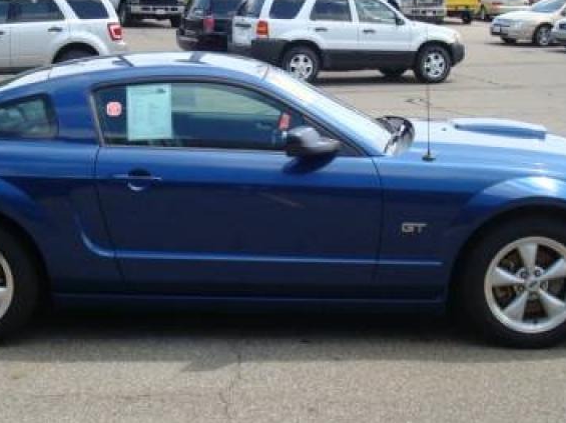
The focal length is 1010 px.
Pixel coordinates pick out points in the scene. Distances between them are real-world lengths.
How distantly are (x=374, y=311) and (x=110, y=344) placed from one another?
139cm

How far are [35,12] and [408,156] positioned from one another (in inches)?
501

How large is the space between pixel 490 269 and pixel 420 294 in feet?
1.23

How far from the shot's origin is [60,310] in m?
5.67

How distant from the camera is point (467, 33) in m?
35.9

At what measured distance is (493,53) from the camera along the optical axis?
27.5 m

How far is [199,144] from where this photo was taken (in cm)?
518

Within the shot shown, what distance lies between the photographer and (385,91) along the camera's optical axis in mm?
18106

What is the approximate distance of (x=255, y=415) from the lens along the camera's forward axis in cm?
447

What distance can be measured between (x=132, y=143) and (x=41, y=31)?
12105 mm

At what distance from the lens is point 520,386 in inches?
191

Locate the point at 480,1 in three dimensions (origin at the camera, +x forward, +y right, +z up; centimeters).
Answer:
(4157, 814, 868)

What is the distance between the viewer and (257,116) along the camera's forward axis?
5.24 m

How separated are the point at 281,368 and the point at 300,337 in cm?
47

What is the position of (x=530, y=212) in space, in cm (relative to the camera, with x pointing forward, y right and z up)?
(520, 125, 0)

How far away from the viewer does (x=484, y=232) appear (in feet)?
17.1

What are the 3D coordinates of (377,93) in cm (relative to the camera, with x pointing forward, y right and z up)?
(1777, 166, 209)

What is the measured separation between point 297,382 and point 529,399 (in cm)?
106
